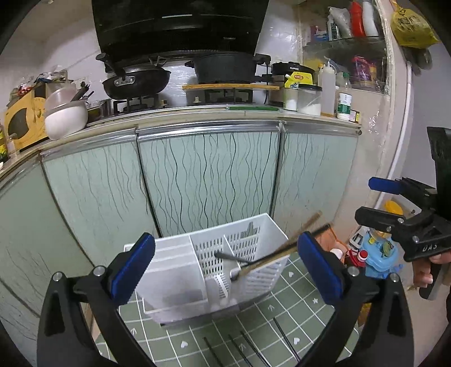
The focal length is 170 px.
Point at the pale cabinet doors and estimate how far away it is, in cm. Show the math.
Pixel: (209, 181)
Edges: (148, 189), (276, 159)
Span in pixels = sqrt((276 - 148)^2 + (189 - 159)^2) = 131 px
Real span ≈ 44.2 cm
Depth = focal length * real span / span in pixels = 170 * 44.2 / 131 = 57.4 cm
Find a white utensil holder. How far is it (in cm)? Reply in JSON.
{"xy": [214, 271], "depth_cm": 32.2}
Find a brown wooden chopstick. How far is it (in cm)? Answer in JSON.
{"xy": [282, 251], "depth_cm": 23.8}
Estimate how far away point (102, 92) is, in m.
0.761
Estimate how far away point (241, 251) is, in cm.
31.4
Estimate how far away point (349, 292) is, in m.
0.049
